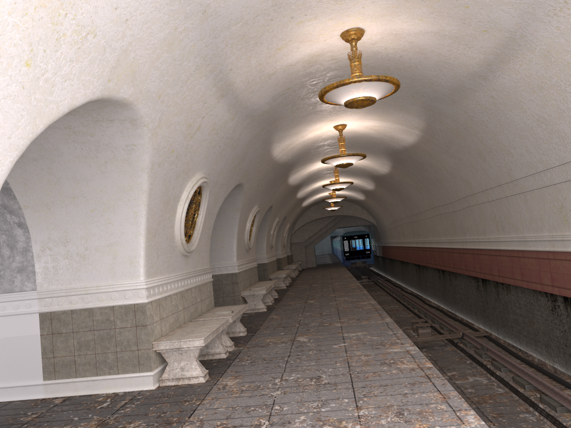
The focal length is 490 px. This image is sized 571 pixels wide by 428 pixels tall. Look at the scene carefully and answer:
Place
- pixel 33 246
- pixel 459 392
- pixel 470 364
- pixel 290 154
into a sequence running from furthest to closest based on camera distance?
pixel 290 154 → pixel 470 364 → pixel 459 392 → pixel 33 246

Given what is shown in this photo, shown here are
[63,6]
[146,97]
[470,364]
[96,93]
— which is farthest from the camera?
[470,364]

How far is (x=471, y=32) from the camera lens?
5.74 m

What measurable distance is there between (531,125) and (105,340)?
6.18m

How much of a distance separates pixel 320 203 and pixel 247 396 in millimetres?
25463

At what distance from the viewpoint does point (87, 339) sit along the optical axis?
569cm

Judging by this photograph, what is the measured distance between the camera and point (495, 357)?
8.95 meters

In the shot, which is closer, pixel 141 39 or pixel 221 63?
pixel 141 39

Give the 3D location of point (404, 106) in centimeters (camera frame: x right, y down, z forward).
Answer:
(219, -199, 911)

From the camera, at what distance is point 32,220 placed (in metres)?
5.70

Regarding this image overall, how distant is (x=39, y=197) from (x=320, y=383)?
3.72 meters

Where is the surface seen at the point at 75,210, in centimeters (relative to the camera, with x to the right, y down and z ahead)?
(-240, -4, 565)

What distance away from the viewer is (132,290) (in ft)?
18.6

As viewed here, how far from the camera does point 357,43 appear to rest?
6.52 meters

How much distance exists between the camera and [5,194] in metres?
5.55

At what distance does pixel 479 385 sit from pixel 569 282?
226cm

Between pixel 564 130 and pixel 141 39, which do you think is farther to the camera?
pixel 564 130

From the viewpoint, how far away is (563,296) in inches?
302

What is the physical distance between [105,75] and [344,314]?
7.23m

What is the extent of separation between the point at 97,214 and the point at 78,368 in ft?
5.86

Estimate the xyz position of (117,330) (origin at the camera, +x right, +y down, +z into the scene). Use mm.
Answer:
(-1927, 1339, 5667)

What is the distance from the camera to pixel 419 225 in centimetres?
1759
